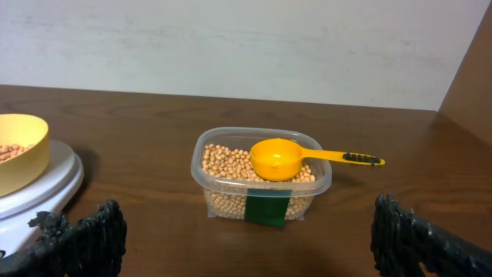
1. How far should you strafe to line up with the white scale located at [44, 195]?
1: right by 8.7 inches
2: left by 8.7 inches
2
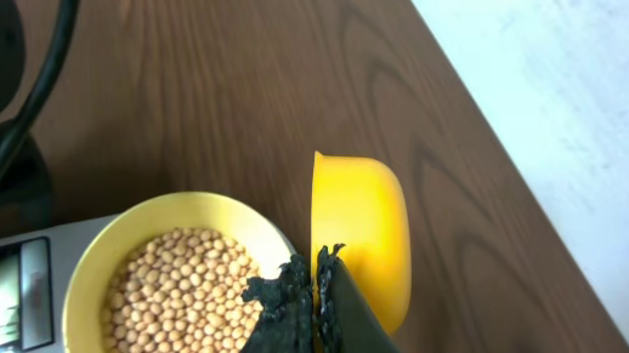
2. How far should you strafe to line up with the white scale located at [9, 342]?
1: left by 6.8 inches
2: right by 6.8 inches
1
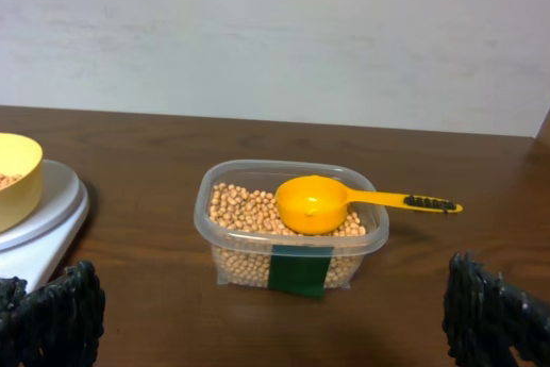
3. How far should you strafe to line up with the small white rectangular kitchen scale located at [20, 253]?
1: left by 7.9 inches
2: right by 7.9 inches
1
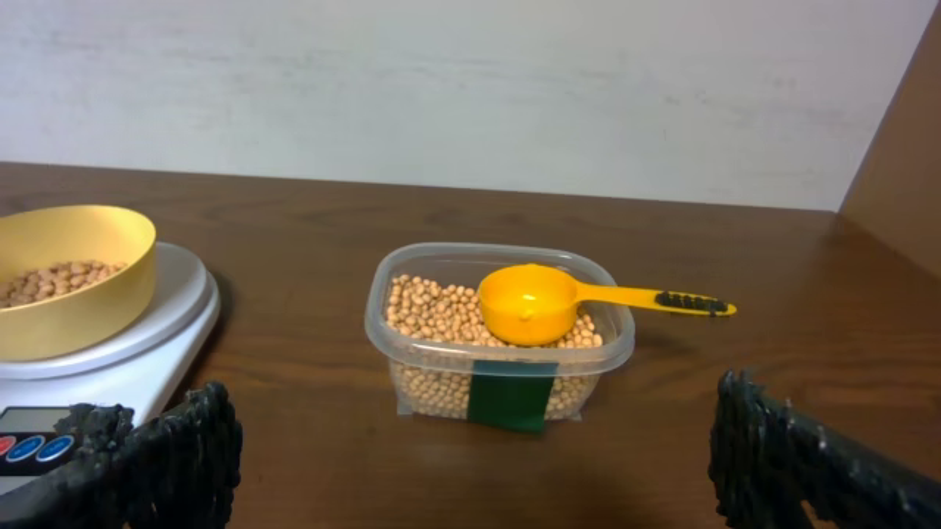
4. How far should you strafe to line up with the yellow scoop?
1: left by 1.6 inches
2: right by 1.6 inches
2
